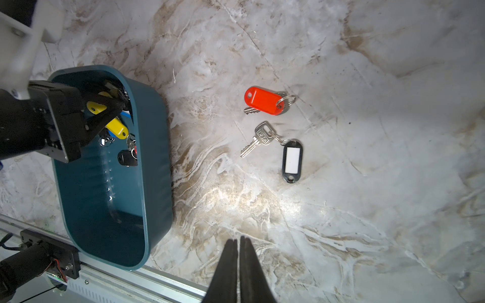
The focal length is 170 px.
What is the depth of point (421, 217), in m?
0.174
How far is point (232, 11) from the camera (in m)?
0.199
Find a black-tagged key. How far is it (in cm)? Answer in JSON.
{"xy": [291, 160], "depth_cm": 20.2}
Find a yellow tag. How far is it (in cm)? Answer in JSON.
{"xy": [118, 127], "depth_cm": 26.7}
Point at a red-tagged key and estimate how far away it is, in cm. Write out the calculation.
Location: (263, 101)
Edge pixels: (245, 94), (283, 107)
Apparent span = √((283 - 245)² + (107 - 94)²) = 40 px
Actual span ≈ 4.8 cm
Depth = focal length · actual span / apparent span = 170 · 4.8 / 40 = 20.4 cm
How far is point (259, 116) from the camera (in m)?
0.209
